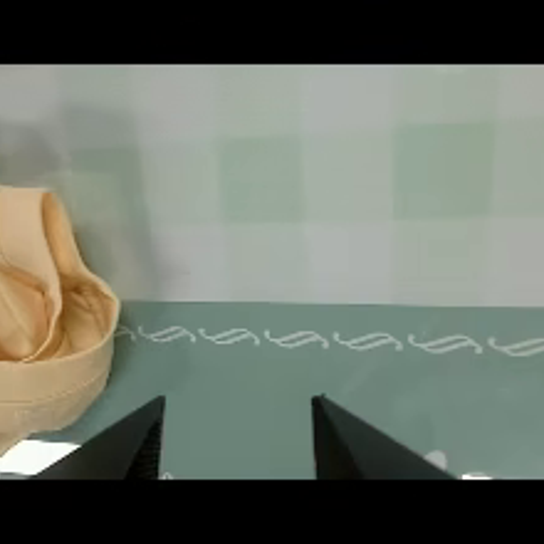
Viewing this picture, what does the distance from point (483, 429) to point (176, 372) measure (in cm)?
16.3

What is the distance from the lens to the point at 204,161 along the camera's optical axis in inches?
10.94

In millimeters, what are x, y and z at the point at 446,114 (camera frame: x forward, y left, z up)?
(251, -73, 66)

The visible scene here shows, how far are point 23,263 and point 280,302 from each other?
0.470 feet

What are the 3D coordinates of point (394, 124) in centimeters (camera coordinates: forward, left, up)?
(25.5, -5.3, 6.4)

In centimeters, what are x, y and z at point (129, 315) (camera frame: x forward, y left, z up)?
(31.1, 7.9, -2.4)

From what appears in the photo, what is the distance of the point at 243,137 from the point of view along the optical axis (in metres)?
0.270

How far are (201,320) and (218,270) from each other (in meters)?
0.030

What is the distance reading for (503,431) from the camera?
28.9 cm

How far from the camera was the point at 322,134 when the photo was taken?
0.862 feet

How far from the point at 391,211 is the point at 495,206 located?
0.044 metres

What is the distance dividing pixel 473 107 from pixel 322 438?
0.155 m

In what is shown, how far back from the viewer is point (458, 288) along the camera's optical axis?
0.889 feet

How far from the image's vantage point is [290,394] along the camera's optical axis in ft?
0.995

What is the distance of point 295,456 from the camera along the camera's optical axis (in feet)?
1.022

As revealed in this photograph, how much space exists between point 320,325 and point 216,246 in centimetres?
6.7

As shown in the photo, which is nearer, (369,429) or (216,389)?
(369,429)

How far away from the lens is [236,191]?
0.279 metres

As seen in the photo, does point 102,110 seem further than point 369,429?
Yes

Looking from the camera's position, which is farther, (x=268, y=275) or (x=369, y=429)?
(x=268, y=275)

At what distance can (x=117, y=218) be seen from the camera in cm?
29.7
